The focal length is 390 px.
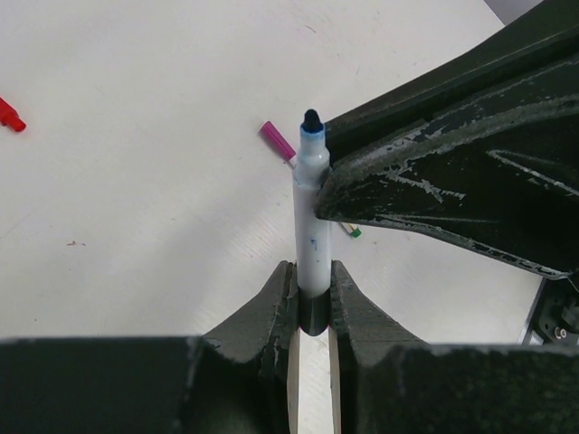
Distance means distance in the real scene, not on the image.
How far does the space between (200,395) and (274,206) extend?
0.326 metres

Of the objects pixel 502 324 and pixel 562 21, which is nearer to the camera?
pixel 562 21

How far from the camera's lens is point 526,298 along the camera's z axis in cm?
45.1

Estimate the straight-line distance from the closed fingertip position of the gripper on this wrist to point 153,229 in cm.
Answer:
21.0

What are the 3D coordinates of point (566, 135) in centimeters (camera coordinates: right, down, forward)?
(5.2, -1.5, 6.9)

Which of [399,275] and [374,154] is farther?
[399,275]

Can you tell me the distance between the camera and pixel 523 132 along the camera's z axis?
0.067 meters

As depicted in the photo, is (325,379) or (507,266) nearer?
(325,379)

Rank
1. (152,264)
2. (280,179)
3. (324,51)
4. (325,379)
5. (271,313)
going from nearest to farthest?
(271,313) < (152,264) < (325,379) < (280,179) < (324,51)

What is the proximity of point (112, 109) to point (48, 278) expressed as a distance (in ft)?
0.462

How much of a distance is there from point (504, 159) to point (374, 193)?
0.026 metres

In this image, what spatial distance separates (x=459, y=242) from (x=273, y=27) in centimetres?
38.3

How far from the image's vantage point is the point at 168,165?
33.9 cm

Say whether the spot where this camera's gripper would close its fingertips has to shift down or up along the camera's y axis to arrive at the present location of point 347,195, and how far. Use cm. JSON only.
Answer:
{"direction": "up", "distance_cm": 2.4}

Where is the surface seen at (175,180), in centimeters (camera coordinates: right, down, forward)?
(-9.5, -3.1, 33.7)

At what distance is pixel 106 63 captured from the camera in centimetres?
34.0

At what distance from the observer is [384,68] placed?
45.3cm

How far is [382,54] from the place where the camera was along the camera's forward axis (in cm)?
45.6

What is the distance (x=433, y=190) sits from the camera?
7.8cm

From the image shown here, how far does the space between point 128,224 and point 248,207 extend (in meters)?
0.098

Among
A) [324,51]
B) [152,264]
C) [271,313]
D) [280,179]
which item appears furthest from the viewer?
[324,51]

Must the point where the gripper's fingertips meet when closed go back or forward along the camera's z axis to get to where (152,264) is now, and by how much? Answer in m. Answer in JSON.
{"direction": "forward", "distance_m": 0.167}

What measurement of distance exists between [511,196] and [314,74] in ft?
1.197

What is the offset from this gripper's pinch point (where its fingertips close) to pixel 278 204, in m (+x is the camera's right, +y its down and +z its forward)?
(-0.020, -0.031, 0.216)

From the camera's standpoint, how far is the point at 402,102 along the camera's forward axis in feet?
0.243

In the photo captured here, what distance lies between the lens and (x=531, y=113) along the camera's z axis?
0.210 ft

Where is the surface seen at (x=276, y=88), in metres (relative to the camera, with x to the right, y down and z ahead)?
(-0.013, -0.128, 0.394)
